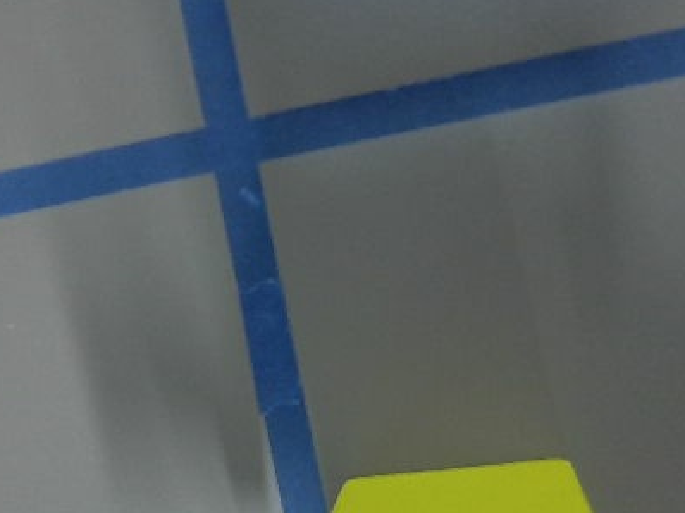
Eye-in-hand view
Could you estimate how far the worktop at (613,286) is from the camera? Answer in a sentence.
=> The worktop at (613,286) has a depth from the camera of 0.167 meters.
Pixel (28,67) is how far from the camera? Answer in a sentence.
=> The camera sees pixel (28,67) at a depth of 0.183 meters.
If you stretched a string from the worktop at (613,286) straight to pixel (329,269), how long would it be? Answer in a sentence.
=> The real-world distance between the worktop at (613,286) and pixel (329,269) is approximately 0.061 meters.
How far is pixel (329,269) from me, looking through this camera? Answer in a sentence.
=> The z-distance from the camera to pixel (329,269) is 0.175 meters.
